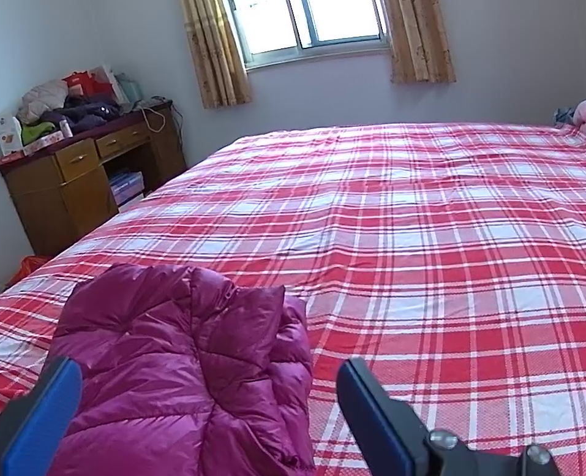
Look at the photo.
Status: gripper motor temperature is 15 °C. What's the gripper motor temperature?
The gripper motor temperature is 15 °C.
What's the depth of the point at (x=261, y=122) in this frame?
7.8 ft
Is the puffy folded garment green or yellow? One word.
Purple
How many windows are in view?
Just one
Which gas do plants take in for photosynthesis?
Carbon dioxide
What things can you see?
I can see a plaid-covered bed, a folded purple puffy garment, a wooden desk piled with things, a window and curtains.
